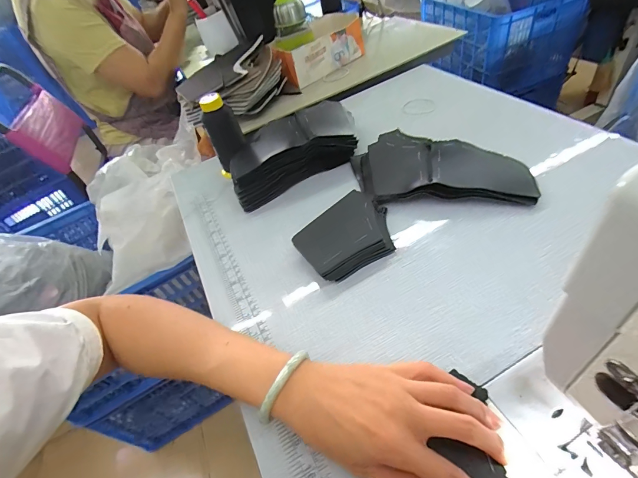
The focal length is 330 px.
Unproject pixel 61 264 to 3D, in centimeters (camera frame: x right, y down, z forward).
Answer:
(-48.7, 4.7, 63.3)

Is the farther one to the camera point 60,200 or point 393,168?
point 60,200

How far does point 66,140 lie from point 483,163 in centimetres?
117.4

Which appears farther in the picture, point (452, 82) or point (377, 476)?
point (452, 82)

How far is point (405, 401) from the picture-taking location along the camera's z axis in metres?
0.225

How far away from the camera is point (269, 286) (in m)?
0.375

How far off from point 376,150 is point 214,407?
89.4 cm

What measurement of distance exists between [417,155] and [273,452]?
1.183 feet

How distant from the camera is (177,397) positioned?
0.898 m

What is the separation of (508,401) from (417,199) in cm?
22.6

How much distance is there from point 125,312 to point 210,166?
14.17 inches

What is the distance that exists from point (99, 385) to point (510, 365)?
2.687ft

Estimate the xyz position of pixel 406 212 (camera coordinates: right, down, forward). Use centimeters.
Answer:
(10.6, -3.2, 40.5)

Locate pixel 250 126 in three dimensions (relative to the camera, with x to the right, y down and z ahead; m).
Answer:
(-0.125, -0.207, 0.612)

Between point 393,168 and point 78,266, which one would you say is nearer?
point 393,168

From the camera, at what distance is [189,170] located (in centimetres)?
62.3

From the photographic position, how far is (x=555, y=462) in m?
0.225

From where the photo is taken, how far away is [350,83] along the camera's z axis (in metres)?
0.644

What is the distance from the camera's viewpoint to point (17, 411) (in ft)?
0.716

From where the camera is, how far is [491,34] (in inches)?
47.50

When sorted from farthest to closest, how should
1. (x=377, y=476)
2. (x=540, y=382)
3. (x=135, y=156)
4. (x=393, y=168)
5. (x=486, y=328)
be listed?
(x=135, y=156) → (x=393, y=168) → (x=486, y=328) → (x=540, y=382) → (x=377, y=476)

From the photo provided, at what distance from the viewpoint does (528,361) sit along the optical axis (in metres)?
0.270

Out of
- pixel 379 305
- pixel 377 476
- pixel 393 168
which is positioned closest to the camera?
pixel 377 476
